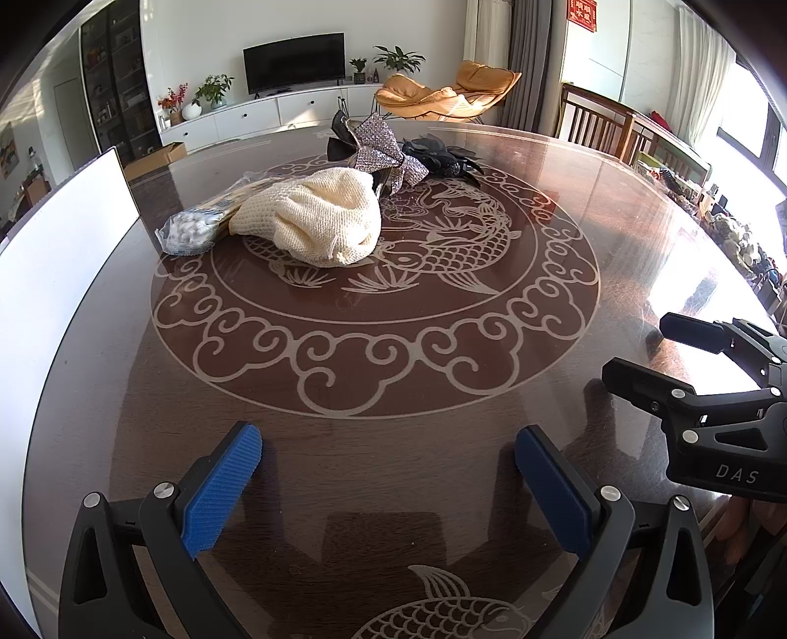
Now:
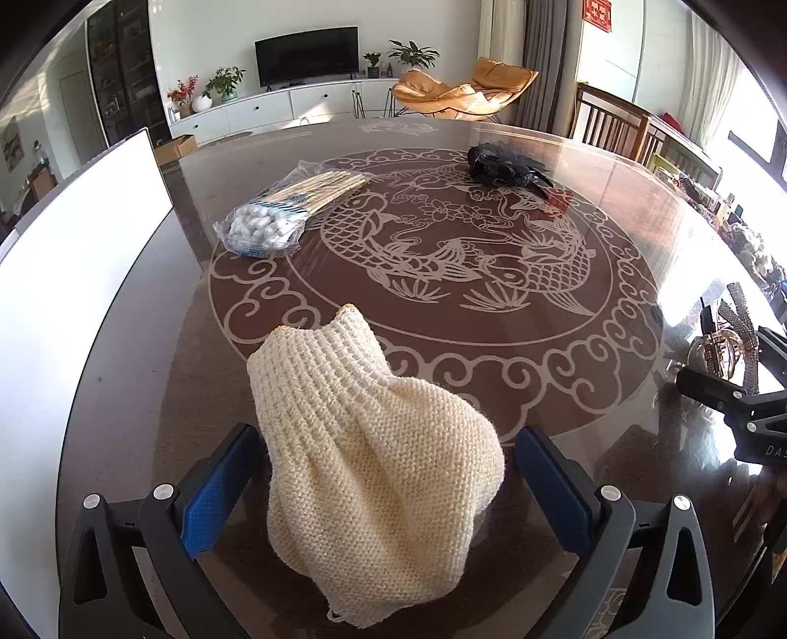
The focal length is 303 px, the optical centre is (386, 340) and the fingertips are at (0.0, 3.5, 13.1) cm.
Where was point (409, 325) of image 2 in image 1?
[288, 308]
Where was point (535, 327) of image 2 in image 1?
[418, 306]
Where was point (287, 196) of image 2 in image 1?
[216, 202]
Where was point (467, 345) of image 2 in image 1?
[337, 323]
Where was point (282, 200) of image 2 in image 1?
[210, 205]
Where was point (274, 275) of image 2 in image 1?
[198, 272]
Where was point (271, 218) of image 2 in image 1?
[195, 222]
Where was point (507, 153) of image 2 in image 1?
[439, 145]
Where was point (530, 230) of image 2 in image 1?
[446, 216]
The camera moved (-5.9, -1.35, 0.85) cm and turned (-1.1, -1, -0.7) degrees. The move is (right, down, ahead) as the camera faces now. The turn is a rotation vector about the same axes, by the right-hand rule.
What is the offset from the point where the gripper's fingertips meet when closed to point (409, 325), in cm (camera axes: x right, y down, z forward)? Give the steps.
In image 1: (288, 308)
Lens distortion: small
Without the rotation = (288, 308) rotated by (1.1, 1, 0.7) degrees = (294, 301)
Shift in x = 294 - 409 = -115 px
Pixels from centre = 294 - 386 = -92 px
Depth = (focal length * move right - pixels from centre * move ahead) / shift = (303 * (-5.9) - (-92) * 0.85) / (-115) = (-1787.7 - (-78.2)) / (-115) = -1709.5 / (-115) = 14.9 cm
Right of the camera = (x - centre x) * depth / focal length = (409 - 386) * 14.9 / 303 = 1.1 cm
Down from the camera = (y - centre y) * depth / focal length = (325 - 340) * 14.9 / 303 = -0.7 cm
Offset = (right, down, depth) - fingertips = (1.1, -0.7, 14.9) - (0.0, 3.5, 13.1) = (1.1, -4.2, 1.8) cm
If I closed now, would that point be between the fingertips? no
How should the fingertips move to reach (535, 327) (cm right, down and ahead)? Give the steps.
In image 1: (418, 306)
Lens distortion: too large to triangulate
Depth by eye ≈ 14.4 cm
Right of the camera ≈ 7.8 cm
Down from the camera ≈ -0.7 cm
Offset = (right, down, depth) - fingertips = (7.8, -0.7, 14.4) - (0.0, 3.5, 13.1) = (7.8, -4.2, 1.3) cm
If I closed now, would that point be between the fingertips? no
